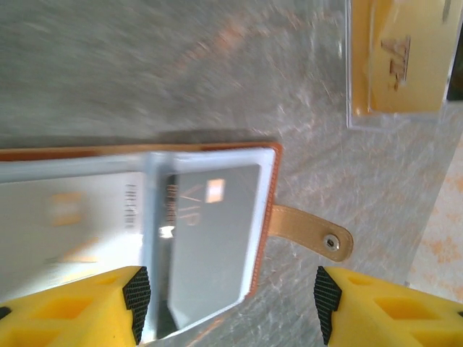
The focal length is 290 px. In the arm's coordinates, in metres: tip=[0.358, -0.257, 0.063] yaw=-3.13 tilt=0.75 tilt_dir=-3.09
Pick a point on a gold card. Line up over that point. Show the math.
Gold card: at (405, 58)
Spot straight below the gripper: (167, 228)
Gap right in the picture ≈ 0.163 m
Gap up in the picture ≈ 0.060 m
Picture right, in the arm's axes = (cos(yaw), sin(yaw)) = (cos(-3.13), sin(-3.13)) = (-1.000, -0.012)
Picture up, in the arm's axes = (-sin(yaw), cos(yaw)) = (0.012, -1.000)
Move = gap right × picture right + gap up × picture up = 0.163 × (-1.000, -0.012) + 0.060 × (0.012, -1.000) = (-0.162, -0.062) m
Target = tip + move = (0.358, -0.257) + (-0.162, -0.062) = (0.196, -0.319) m
Length of the move = √((-0.162)² + (-0.062)²) = 0.173 m
Lined up before moving (within 0.02 m)? 0.173 ≥ 0.02, so no
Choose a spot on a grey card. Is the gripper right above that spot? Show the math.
Grey card: at (210, 239)
Spot straight below the gripper: (167, 228)
Gap right in the picture ≈ 0.022 m
Gap up in the picture ≈ -0.017 m
Picture right, in the arm's axes = (cos(yaw), sin(yaw)) = (cos(-3.13), sin(-3.13)) = (-1.000, -0.012)
Picture up, in the arm's axes = (-sin(yaw), cos(yaw)) = (0.012, -1.000)
Move = gap right × picture right + gap up × picture up = 0.022 × (-1.000, -0.012) + (-0.017) × (0.012, -1.000) = (-0.022, 0.017) m
Target = tip + move = (0.358, -0.257) + (-0.022, 0.017) = (0.336, -0.240) m
Length of the move = √((-0.022)² + 0.017²) = 0.028 m
Lined up (within 0.02 m)? 0.028 ≥ 0.02, so no
